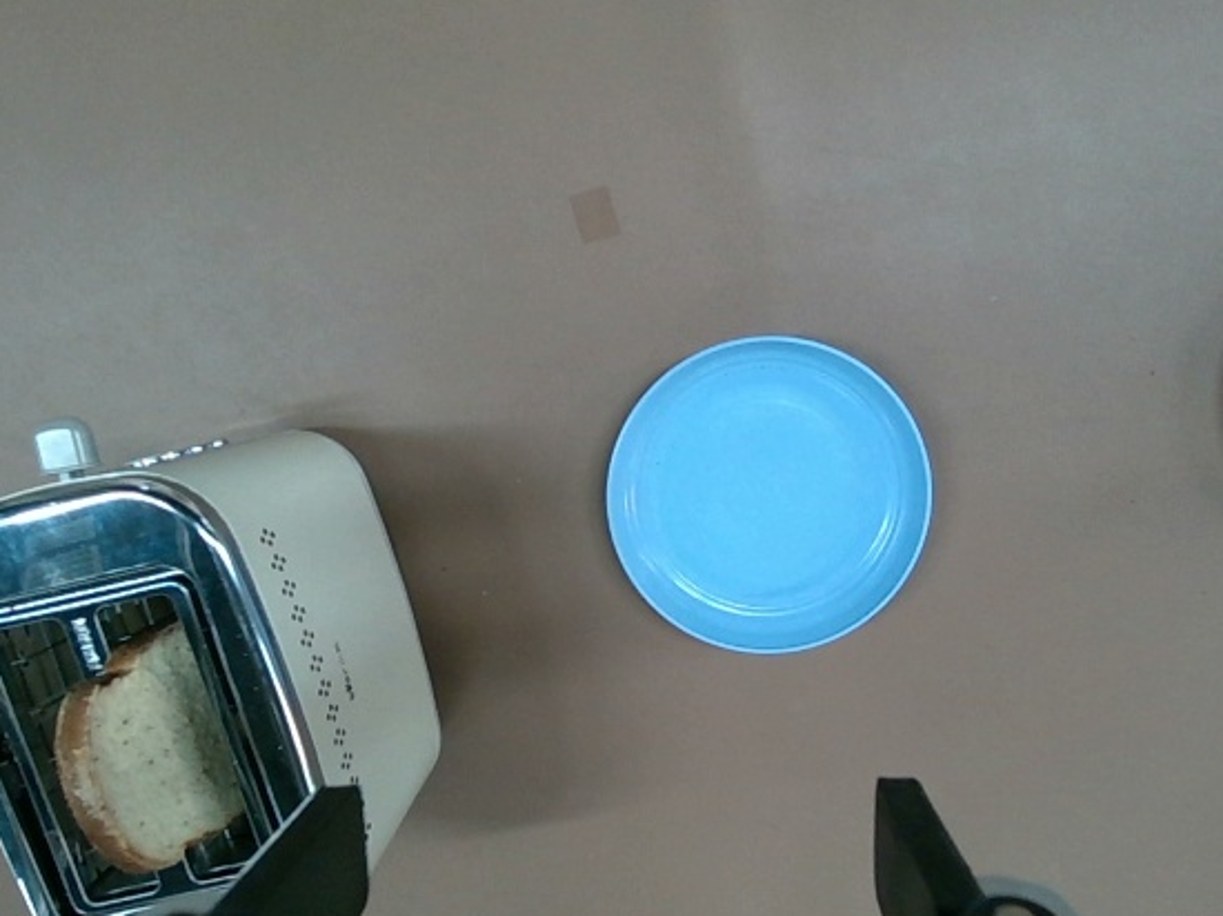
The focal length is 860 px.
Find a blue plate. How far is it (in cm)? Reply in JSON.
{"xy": [770, 470], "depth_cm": 54.2}
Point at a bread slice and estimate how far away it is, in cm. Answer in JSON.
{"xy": [143, 752], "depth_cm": 37.0}
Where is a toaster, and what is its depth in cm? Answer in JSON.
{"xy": [252, 543], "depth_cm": 39.4}
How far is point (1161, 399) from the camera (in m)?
0.54
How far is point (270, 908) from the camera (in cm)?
11.5
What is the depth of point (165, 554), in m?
0.37
